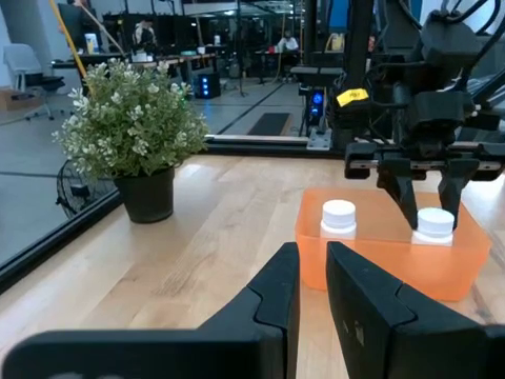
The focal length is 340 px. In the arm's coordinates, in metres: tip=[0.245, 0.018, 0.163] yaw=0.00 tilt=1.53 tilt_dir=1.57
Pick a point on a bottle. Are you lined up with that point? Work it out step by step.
Bottle: at (433, 233)
Going straight down, the gripper lands: below the image
Offset right in the image ≈ 0.143 m
Offset up in the image ≈ 0.203 m
Image right, in the arm's axes = (cos(yaw), sin(yaw)) = (cos(0.00), sin(0.00)) = (1.000, 0.000)
Image up, in the arm's axes = (-sin(yaw), cos(yaw)) = (0.000, 1.000)
Move = offset right · image right + offset up · image up = 0.143 · (1.000, 0.000) + 0.203 · (0.000, 1.000) = (0.143, 0.203) m
Goal = tip + move = (0.245, 0.018) + (0.143, 0.203) = (0.388, 0.221) m
Distance to move = √(0.143² + 0.203²) = 0.248 m
Lined up (within 0.02 m)? 0.248 ≥ 0.02, so no
